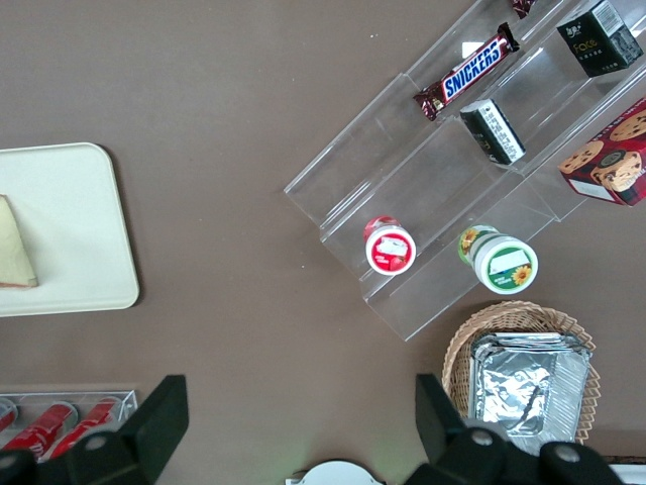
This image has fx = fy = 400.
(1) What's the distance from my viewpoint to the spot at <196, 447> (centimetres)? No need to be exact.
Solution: 70
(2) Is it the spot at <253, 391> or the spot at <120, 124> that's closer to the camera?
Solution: spot at <120, 124>
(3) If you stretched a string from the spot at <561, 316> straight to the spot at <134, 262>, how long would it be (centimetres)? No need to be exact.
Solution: 63
